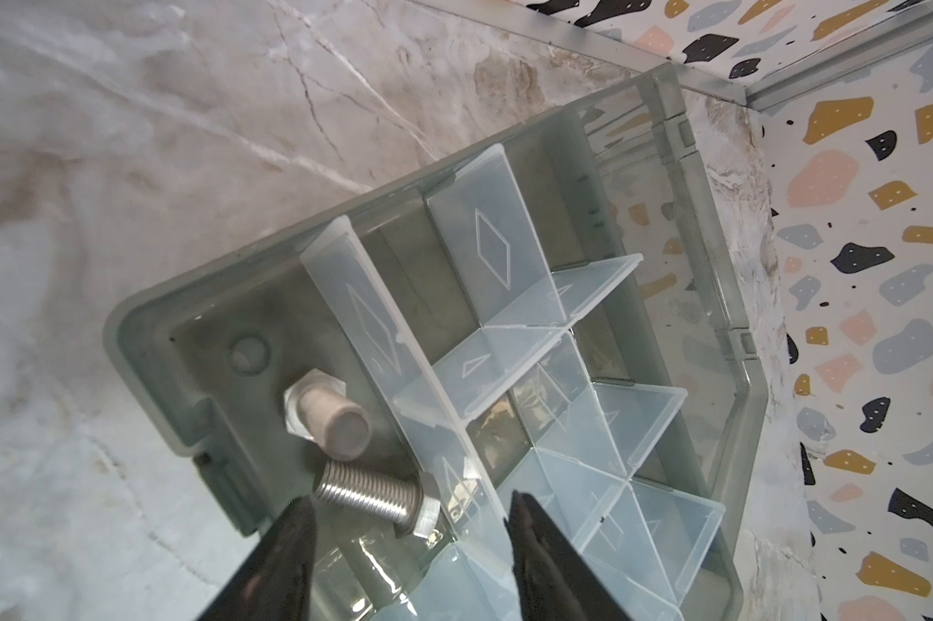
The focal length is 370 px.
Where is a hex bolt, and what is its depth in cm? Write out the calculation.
Position in the image: (398, 501)
Edges: (314, 492), (440, 507)
Apparent size = √((440 − 314)² + (507 − 492)²) = 127 px
Real size ≈ 5.0 cm
Distance from the camera = focal length × real size / apparent size = 370 × 5.0 / 127 = 14.6 cm
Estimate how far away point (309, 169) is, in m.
0.16
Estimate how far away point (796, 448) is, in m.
0.42
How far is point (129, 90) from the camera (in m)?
0.13
